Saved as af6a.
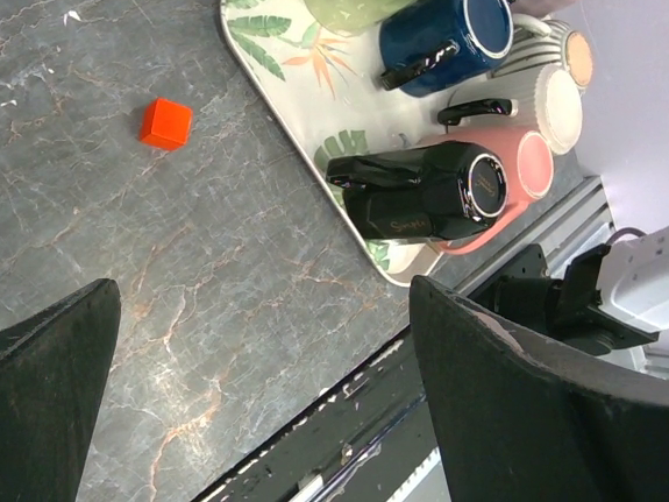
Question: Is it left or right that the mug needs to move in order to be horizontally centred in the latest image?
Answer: left

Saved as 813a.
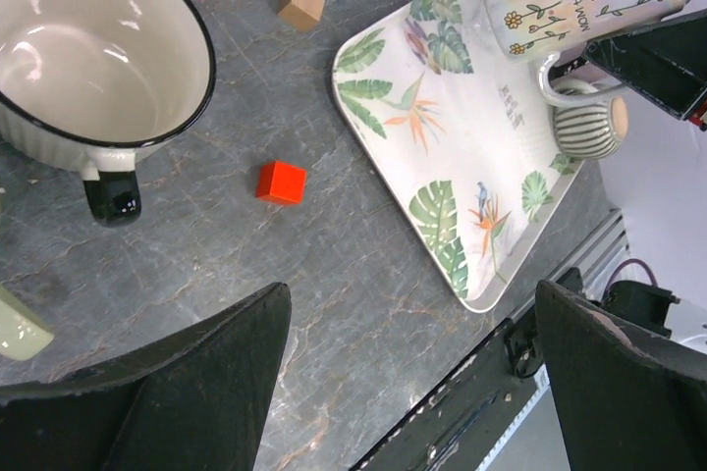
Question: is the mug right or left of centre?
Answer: left

